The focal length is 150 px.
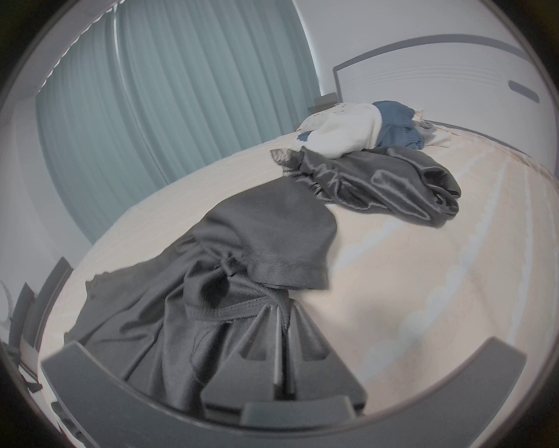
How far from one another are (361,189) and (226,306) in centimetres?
17.8

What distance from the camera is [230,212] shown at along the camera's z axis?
0.379 feet

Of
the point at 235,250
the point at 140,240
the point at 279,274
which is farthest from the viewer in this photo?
the point at 140,240

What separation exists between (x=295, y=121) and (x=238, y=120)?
562mm

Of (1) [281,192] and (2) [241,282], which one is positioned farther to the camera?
(1) [281,192]

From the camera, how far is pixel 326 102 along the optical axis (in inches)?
42.78

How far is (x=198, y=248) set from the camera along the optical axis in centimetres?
13.7

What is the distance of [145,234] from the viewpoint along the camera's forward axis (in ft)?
1.025

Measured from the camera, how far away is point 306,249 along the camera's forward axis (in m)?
0.099

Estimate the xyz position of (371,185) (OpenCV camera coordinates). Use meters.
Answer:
(0.103, -0.044, 0.151)

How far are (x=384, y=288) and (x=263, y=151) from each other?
0.695 m

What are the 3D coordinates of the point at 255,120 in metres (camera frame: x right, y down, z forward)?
(-0.214, -0.937, 1.194)

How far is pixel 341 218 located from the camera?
0.164 m

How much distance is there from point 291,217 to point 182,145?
151.5 centimetres

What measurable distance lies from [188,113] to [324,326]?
5.209ft

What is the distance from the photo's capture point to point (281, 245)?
0.099 metres

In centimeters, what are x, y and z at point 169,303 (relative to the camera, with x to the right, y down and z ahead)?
(-9.5, 6.8, 10.3)

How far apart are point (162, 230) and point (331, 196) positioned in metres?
0.350

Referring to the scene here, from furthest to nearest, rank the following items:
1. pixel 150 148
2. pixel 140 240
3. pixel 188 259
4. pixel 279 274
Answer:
1. pixel 150 148
2. pixel 140 240
3. pixel 188 259
4. pixel 279 274

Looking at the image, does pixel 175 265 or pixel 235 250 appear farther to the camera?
pixel 175 265

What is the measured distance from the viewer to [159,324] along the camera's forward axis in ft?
0.315

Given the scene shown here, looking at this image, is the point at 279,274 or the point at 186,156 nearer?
the point at 279,274

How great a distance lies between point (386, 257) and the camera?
0.358 feet
